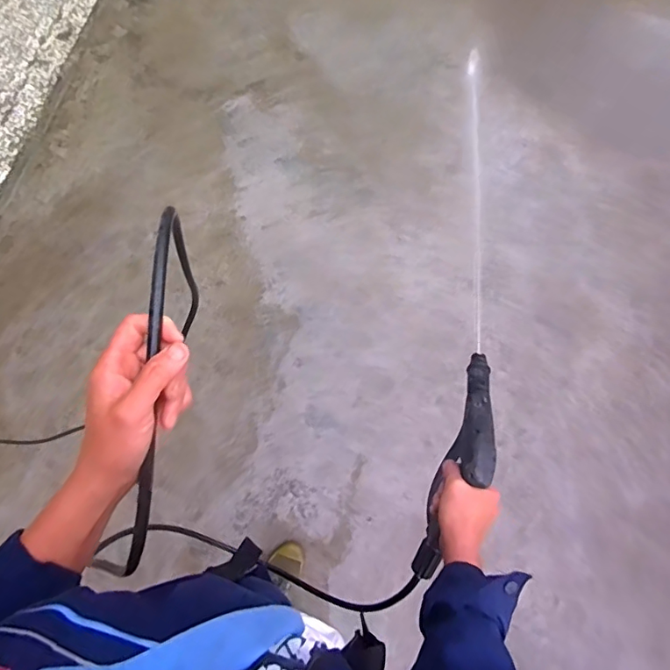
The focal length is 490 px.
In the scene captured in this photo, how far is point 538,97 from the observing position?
7.159ft

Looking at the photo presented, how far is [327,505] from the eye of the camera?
150.5 centimetres

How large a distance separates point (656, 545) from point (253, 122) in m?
2.062

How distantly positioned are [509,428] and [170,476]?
109.4 cm

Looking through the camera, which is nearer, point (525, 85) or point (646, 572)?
point (646, 572)

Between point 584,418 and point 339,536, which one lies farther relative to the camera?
point 584,418

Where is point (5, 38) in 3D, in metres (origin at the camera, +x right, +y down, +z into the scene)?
(-1.394, -1.257, 2.088)

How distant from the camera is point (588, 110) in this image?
2.129m

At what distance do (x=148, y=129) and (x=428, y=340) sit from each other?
1.400 m

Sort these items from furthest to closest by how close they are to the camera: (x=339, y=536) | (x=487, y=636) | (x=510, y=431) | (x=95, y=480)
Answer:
(x=510, y=431)
(x=339, y=536)
(x=487, y=636)
(x=95, y=480)

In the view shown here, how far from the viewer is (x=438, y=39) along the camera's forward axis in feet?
7.537

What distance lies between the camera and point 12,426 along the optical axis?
1641 millimetres

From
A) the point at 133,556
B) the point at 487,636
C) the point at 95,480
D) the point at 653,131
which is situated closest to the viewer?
the point at 95,480

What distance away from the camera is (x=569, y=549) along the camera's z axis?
1.514 metres

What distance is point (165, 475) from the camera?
1.502m

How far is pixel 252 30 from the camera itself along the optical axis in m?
2.217

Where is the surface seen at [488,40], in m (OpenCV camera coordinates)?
(0.719, -1.382, 2.312)

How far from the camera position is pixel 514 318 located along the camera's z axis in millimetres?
1732

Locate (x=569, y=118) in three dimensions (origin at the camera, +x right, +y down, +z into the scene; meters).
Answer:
(1.002, -0.923, 2.103)

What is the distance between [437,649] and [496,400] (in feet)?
4.081

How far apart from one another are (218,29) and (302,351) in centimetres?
156.2

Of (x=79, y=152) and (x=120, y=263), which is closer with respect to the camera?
(x=120, y=263)

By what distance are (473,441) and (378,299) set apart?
111.8 centimetres
